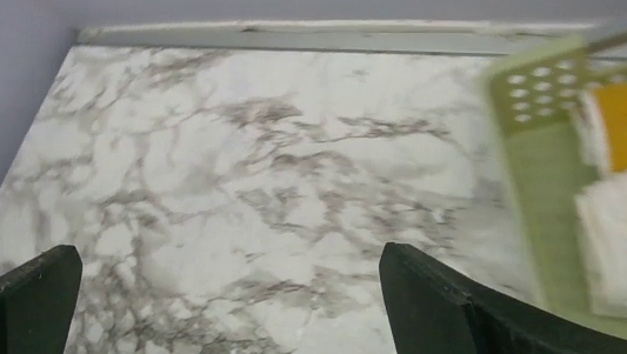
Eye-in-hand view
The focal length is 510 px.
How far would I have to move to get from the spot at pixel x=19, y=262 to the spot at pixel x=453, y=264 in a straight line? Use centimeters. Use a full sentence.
Taking depth into account, the spot at pixel x=19, y=262 and the spot at pixel x=453, y=264 are 51.0 centimeters apart.
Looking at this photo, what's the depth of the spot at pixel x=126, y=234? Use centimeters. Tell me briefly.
The spot at pixel x=126, y=234 sits 53.6 centimeters from the camera.
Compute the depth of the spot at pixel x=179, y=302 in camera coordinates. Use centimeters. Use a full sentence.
From the lens, the spot at pixel x=179, y=302 is about 47.3 centimeters away.
